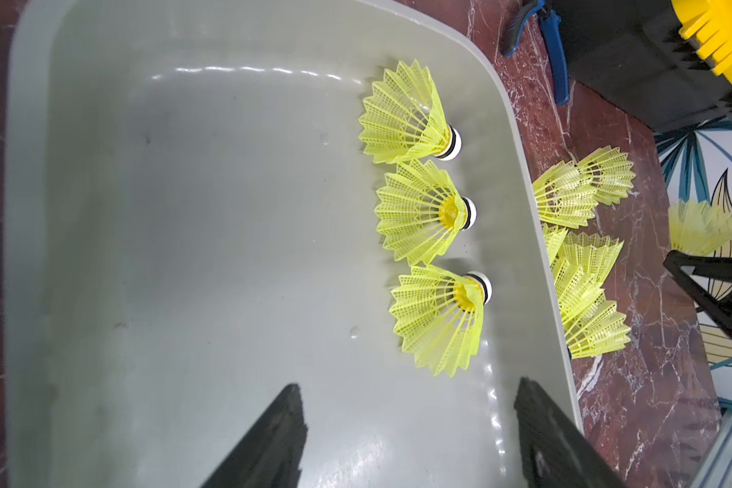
**Question:** Can you confirm the neon yellow shuttlecock at [440, 301] lies to the right of the end effector? Yes or no?
**Answer:** Yes.

**Question:** The neon yellow-green shuttlecock at [605, 166] — how far ahead of the fingertips along the approach axis? Report lengths in m.
**Answer:** 0.298

**Question:** After a 0.2 meters push forward along its pointing axis, is the end effector still shy of the neon yellow shuttlecock at [440, 301]? Yes or no?
**Answer:** No.

